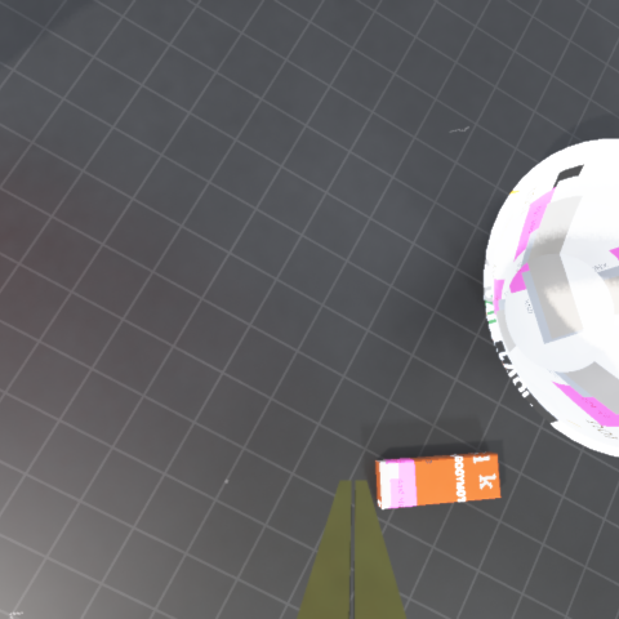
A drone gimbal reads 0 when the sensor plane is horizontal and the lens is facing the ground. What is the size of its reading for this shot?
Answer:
10 degrees.
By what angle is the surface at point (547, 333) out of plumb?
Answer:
90 degrees.
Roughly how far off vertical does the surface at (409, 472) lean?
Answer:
90 degrees.
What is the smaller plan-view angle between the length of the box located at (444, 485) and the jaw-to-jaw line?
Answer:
3 degrees.
